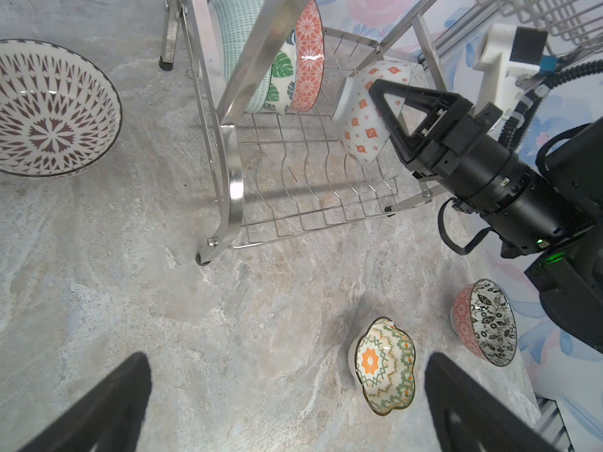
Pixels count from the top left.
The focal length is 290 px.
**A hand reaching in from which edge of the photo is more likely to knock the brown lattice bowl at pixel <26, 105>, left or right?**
left

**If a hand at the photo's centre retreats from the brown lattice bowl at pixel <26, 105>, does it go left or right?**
right

